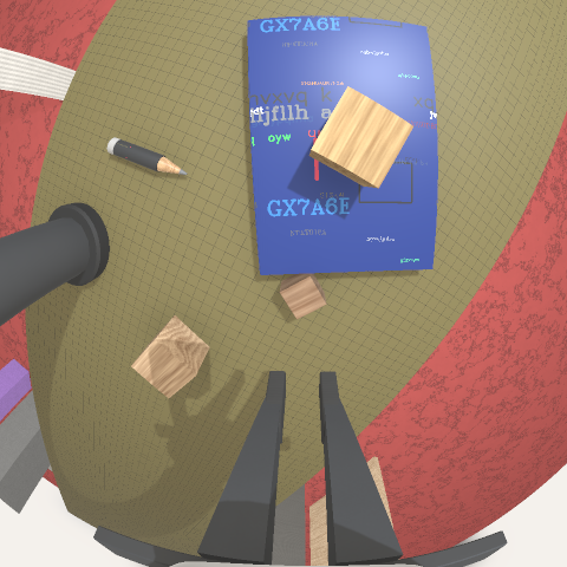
Before grasping the book, what lateral and vertical alignment move is needed?
Answer: Right 10 mm and up 87 mm
In the wrist cam, what up/down offset separates the end effector's pointing axis from the block at (x=302, y=293)?
Answer: Up 7 mm
In the end effector's frame, what displacement reaches the block at (x=360, y=139)?
Answer: Right 35 mm, up 127 mm and forward 64 mm
Is the block at (x=171, y=358) less than 240 mm from the gripper's fingertips? Write 1 for yes and 0 for no.
Answer: 1
how far is the marker off the gripper line vertically in the hand cam
Answer: Up 130 mm
What is the remaining forward travel for the fingers to reach the block at (x=302, y=293)?
Answer: 103 mm
